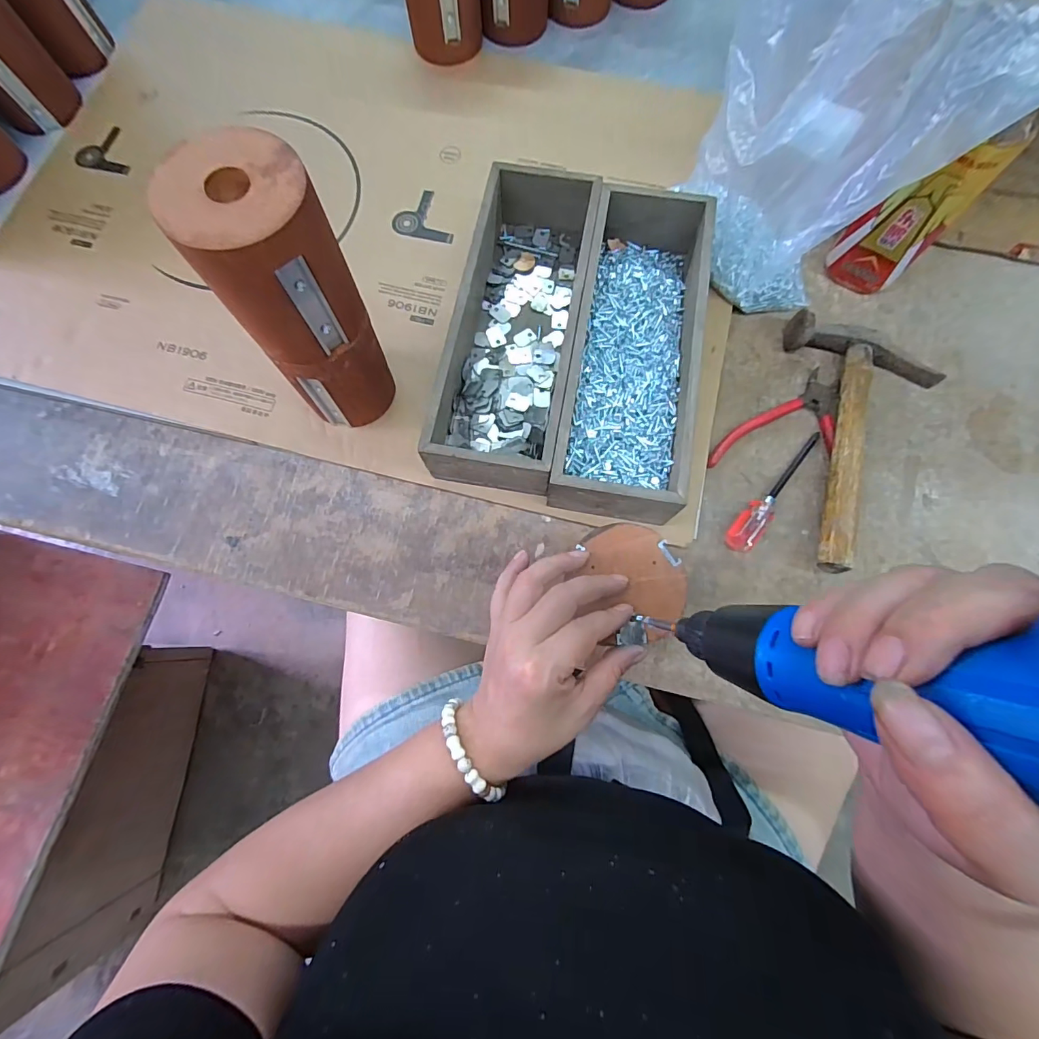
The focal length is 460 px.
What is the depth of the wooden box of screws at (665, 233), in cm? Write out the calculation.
Edges: (665, 192), (614, 518)
Physical span parallel to the image plane ≈ 28.4 cm
Apparent span = sqrt((665 - 614)^2 + (518 - 192)^2) = 330 px
Depth = focal length * physical span / apparent span = 460 * 28.4 / 330 = 39.6 cm
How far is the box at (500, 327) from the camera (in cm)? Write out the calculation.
Edges: (537, 168), (479, 486)
Physical span parallel to the image plane ≈ 28.7 cm
Apparent span = sqrt((537 - 479)^2 + (486 - 168)^2) = 323 px
Depth = focal length * physical span / apparent span = 460 * 28.7 / 323 = 40.9 cm
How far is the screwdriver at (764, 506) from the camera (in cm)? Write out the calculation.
Edges: (813, 433), (734, 551)
Physical span parallel to the image plane ≈ 12.3 cm
Apparent span = sqrt((813 - 734)^2 + (551 - 433)^2) = 142 px
Depth = focal length * physical span / apparent span = 460 * 12.3 / 142 = 39.8 cm
